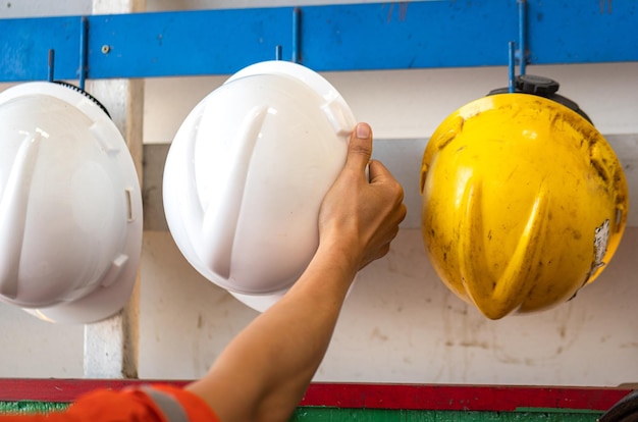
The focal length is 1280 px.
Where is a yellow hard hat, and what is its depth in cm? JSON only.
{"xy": [521, 203], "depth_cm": 133.2}
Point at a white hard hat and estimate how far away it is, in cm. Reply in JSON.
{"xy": [255, 177], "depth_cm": 133.9}
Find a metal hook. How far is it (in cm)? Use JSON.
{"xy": [83, 51], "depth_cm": 165.5}
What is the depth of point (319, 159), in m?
1.352
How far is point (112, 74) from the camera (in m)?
1.654
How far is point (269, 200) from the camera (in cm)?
133.5
